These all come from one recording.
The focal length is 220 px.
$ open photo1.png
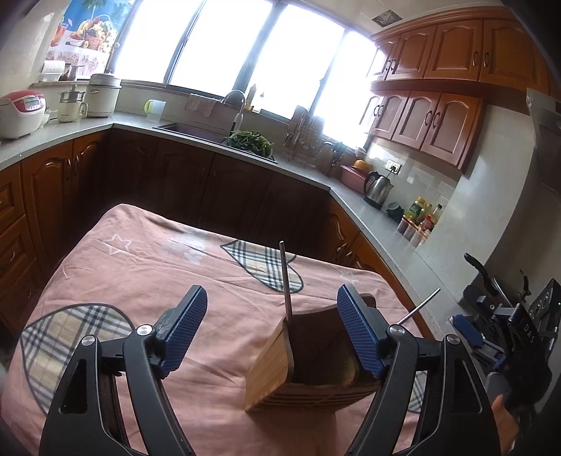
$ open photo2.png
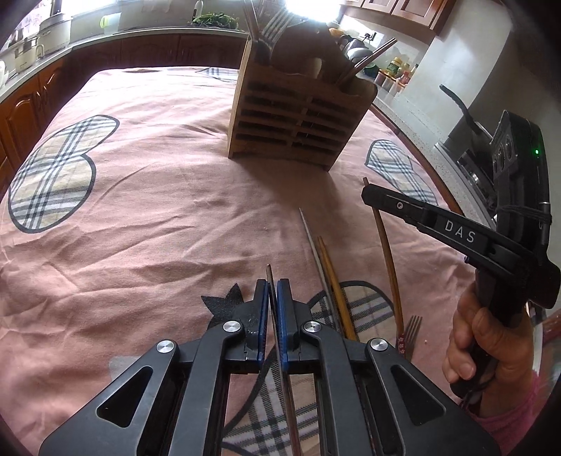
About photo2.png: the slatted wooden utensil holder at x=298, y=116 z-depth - 20.9 centimetres
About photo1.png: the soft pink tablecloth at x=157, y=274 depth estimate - 33.4 centimetres
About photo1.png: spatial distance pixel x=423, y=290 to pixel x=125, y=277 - 79.7 centimetres
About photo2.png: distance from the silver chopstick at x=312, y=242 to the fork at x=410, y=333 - 14.8 centimetres
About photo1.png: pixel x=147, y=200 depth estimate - 120.9 centimetres
